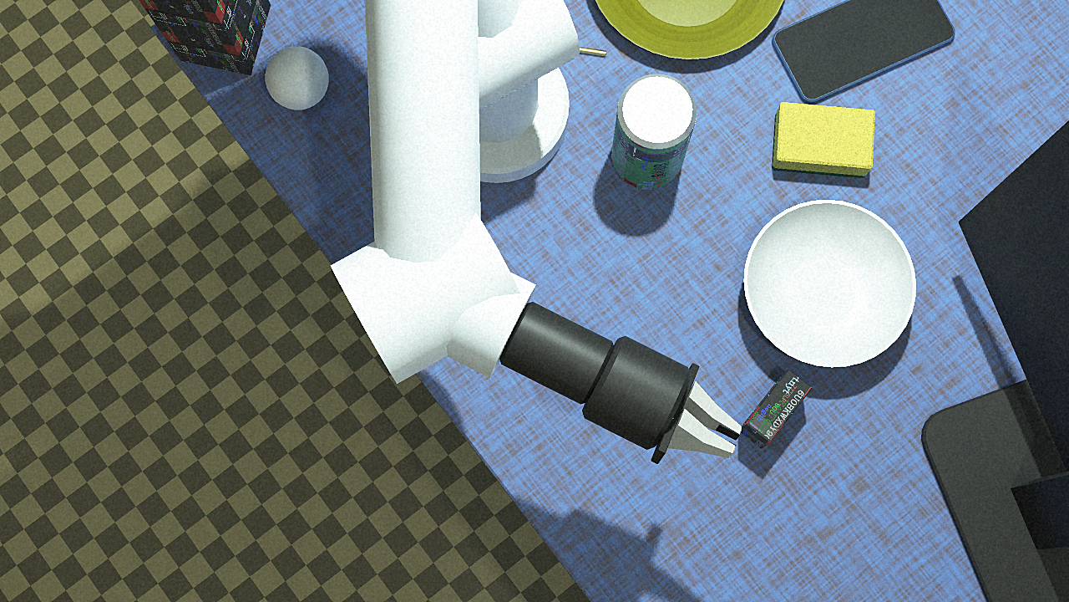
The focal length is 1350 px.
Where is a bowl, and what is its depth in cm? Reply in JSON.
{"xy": [829, 283], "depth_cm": 120.8}
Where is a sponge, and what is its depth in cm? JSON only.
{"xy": [823, 140], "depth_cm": 120.8}
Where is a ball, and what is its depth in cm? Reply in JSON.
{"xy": [296, 78], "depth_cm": 120.2}
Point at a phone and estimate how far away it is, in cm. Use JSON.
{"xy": [858, 43], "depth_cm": 125.2}
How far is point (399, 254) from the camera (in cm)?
95.9
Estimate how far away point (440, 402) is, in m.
1.194
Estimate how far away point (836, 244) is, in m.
1.212
